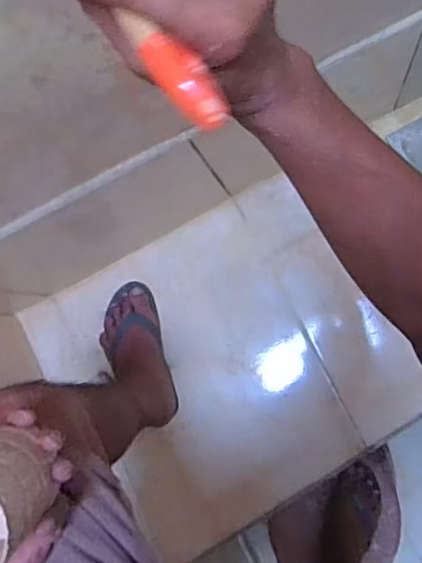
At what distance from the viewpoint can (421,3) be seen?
0.69 m

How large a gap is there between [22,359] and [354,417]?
0.63 metres

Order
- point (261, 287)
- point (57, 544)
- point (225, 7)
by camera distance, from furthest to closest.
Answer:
point (261, 287) → point (57, 544) → point (225, 7)

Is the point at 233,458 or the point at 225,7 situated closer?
the point at 225,7

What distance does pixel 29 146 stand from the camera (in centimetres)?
66.1

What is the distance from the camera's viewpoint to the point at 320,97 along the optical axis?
0.32 metres

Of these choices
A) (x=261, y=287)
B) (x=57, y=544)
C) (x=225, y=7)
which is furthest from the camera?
(x=261, y=287)

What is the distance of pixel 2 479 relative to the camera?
47.0cm

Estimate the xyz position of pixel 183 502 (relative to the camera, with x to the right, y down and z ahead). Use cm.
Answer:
(-3.7, 37.9, 114.8)

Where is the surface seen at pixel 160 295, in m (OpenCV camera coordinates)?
(-0.091, 0.017, 1.161)

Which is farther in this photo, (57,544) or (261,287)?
(261,287)

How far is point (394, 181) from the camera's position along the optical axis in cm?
33.5

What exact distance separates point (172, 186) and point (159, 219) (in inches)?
2.89

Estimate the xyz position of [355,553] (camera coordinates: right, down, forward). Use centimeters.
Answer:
(32.5, 57.4, 134.4)

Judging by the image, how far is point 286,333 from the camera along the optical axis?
1.14m

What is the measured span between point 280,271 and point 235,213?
14.8 cm

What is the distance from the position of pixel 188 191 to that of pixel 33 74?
26.38 inches

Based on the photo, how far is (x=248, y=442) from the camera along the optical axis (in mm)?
1147

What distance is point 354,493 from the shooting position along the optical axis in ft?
4.51

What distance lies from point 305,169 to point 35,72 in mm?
302

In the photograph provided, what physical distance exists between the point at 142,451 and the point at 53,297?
33.5 cm

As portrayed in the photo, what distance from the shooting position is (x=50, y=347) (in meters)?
1.19
